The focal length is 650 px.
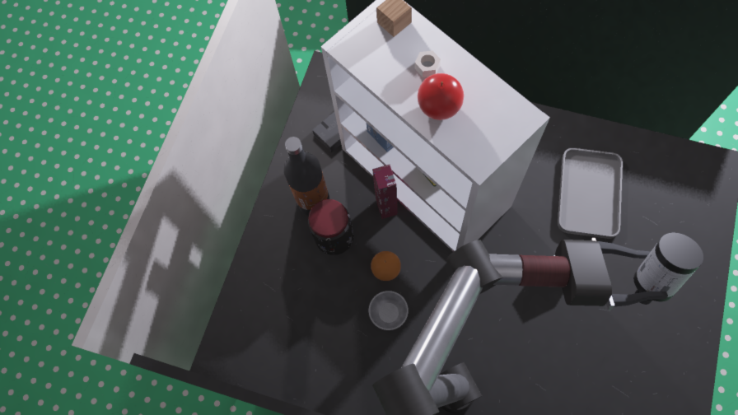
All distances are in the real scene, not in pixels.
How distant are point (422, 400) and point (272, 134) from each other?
1.08 metres

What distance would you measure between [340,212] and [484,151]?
1.288 feet

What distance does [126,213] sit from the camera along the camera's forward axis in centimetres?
236.5

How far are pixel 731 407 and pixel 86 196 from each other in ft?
7.51

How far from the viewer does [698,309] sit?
1387mm

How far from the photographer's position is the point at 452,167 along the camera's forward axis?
3.998ft

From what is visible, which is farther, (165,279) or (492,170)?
(165,279)

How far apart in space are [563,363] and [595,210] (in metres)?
0.35

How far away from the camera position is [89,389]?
7.062ft

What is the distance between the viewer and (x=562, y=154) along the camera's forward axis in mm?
1527

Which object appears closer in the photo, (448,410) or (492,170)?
(492,170)

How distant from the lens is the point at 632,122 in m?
1.99

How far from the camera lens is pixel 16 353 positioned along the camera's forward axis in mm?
2207

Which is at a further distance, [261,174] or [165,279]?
[261,174]

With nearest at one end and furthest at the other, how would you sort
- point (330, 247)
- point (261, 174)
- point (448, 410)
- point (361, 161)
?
point (448, 410), point (330, 247), point (361, 161), point (261, 174)

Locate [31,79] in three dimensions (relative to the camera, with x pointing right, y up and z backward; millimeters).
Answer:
(-1333, 506, -2587)

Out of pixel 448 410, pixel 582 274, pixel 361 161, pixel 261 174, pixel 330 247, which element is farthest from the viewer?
pixel 261 174

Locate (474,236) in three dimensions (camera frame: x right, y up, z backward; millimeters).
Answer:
(224, -62, -1394)

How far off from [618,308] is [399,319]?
46.8 cm

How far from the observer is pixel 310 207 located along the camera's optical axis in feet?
4.77

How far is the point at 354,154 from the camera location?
154.0 centimetres

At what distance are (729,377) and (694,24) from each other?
45.62 inches

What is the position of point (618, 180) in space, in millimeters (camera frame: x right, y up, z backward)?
(569, 61, -1494)
